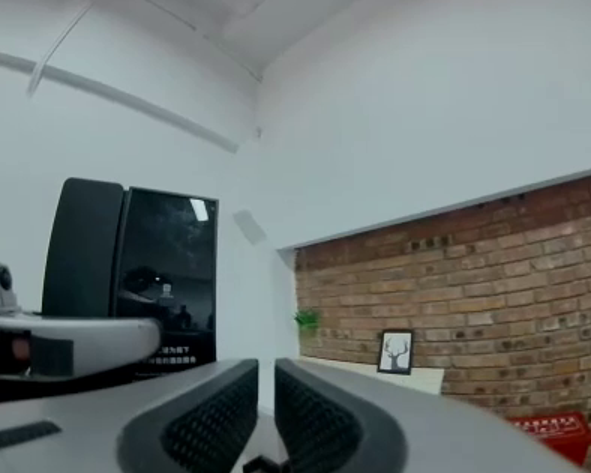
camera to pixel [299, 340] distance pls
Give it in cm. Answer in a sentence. In this image, the depth of pixel [299, 340] is roughly 132.0 centimeters.
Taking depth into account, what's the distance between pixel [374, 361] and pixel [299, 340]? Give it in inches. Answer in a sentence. A string stretched from pixel [374, 361] to pixel [299, 340] would measure 18.7 inches.
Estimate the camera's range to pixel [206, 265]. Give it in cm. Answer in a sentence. The camera is separated from pixel [206, 265] by 15.7 centimeters.
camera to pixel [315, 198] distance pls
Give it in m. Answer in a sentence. Along the camera's viewing axis, pixel [315, 198] is 1.240 meters out.
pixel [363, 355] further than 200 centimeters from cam Nope
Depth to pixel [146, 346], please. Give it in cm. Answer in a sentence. Seen from the camera, pixel [146, 346] lies at a depth of 10.4 centimeters.
